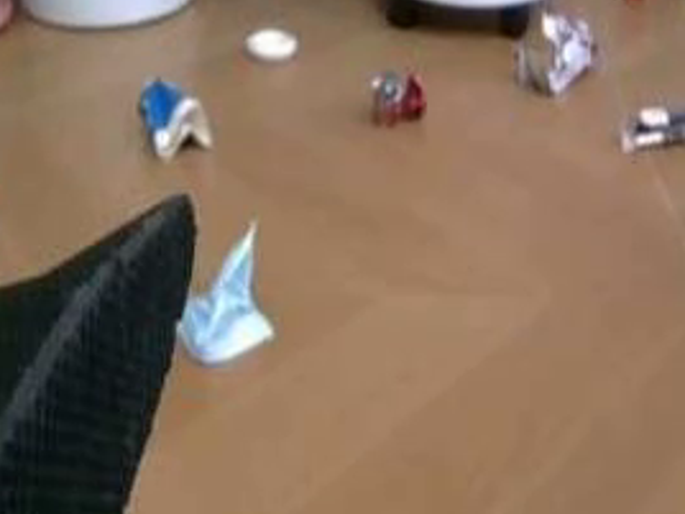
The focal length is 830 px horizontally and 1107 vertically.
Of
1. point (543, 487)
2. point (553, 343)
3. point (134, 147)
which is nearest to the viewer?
point (543, 487)

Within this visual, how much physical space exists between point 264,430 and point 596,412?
344 millimetres

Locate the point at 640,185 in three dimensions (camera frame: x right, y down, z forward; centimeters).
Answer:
(44.7, -8.1, 118.0)

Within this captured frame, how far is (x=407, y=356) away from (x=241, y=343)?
18.6 centimetres

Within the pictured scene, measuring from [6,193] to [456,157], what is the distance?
64.4cm

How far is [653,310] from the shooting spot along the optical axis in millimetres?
962

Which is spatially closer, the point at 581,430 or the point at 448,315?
the point at 581,430

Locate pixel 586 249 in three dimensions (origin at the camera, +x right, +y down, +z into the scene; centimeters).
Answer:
(32.7, -0.8, 106.4)

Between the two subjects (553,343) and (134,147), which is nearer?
(553,343)

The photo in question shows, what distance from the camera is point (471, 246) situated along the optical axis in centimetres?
108.0

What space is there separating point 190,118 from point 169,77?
250 mm

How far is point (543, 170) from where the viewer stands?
1.221m

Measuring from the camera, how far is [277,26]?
5.513 ft

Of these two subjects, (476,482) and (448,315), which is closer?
(476,482)

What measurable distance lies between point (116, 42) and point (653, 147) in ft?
3.305

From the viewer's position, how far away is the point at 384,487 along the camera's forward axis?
79.0 centimetres

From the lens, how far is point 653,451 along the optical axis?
0.801m

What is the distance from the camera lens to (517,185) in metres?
1.189

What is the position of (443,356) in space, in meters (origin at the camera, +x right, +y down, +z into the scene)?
(0.116, 0.083, 0.921)

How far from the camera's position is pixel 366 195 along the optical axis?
118.4 cm

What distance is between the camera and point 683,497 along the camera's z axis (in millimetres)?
756

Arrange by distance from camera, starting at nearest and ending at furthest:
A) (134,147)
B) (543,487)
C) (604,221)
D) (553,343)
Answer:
(543,487)
(553,343)
(604,221)
(134,147)

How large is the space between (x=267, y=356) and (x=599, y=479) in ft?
1.230
